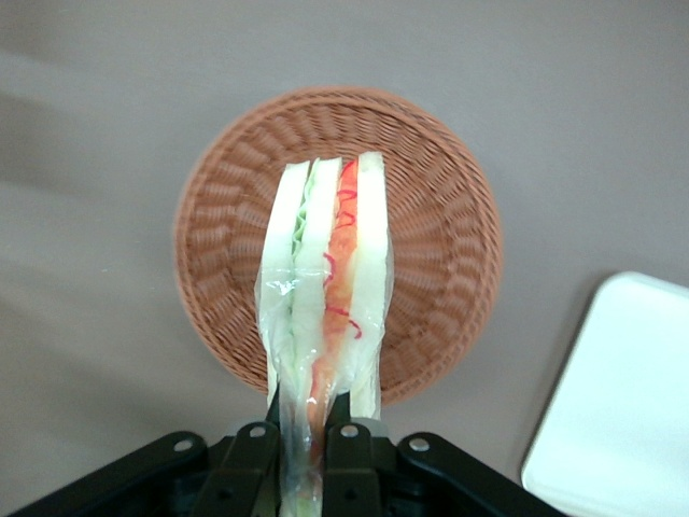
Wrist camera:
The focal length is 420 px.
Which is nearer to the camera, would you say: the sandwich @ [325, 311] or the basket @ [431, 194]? The nearer one is the sandwich.
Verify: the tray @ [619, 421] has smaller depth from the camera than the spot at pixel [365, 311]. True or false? False
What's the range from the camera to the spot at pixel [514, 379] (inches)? It's roughly 17in from the lens.
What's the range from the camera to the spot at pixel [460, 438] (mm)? Around 452mm.
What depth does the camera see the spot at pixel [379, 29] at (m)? 0.39m.
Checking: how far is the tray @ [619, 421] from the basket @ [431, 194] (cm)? ~32cm
